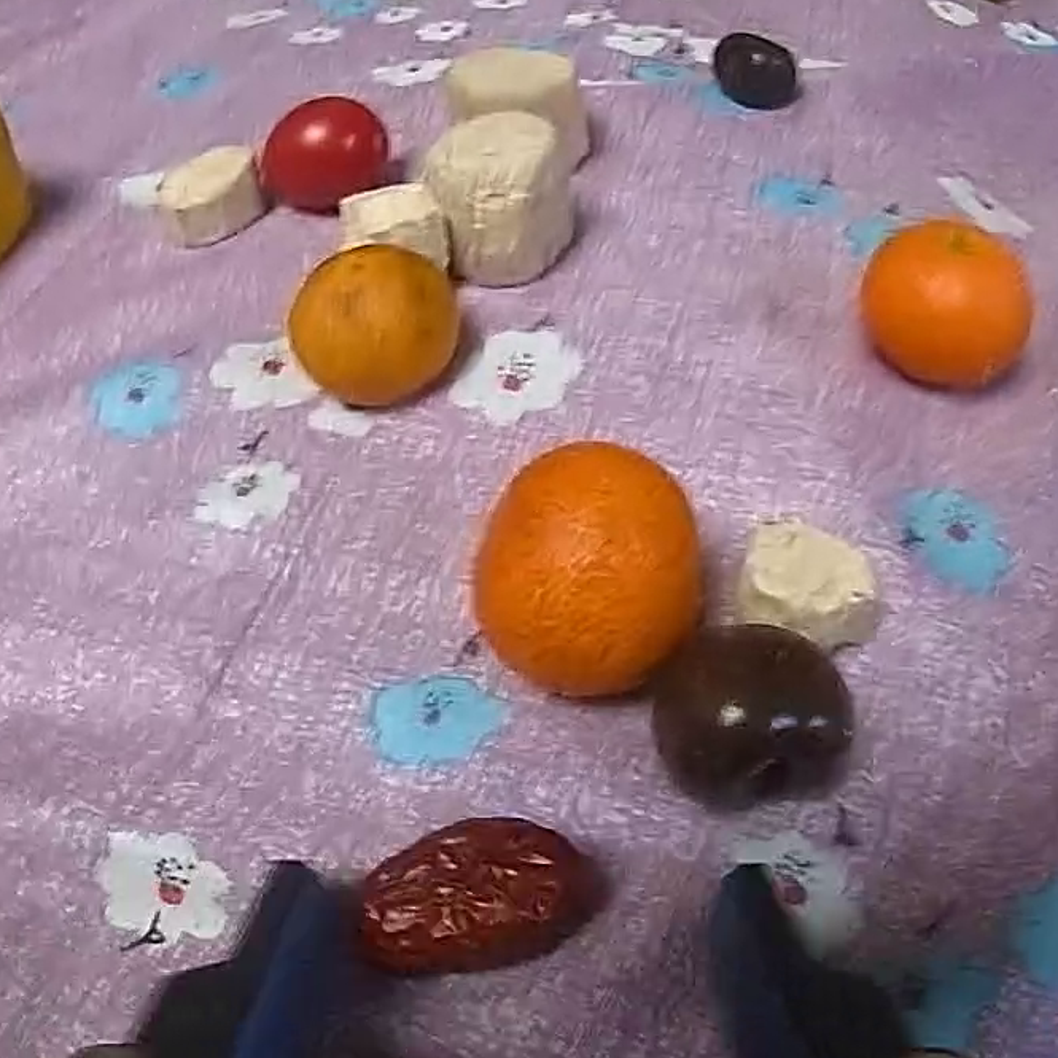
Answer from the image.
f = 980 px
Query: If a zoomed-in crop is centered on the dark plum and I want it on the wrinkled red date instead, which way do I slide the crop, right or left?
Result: left
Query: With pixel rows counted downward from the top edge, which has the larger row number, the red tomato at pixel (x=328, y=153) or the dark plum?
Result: the dark plum
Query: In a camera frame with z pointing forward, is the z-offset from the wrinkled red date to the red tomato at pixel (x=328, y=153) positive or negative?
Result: positive
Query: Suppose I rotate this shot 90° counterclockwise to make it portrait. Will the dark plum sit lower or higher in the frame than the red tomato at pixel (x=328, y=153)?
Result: higher
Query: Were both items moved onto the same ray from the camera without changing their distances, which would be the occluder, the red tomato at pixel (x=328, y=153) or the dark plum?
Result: the dark plum
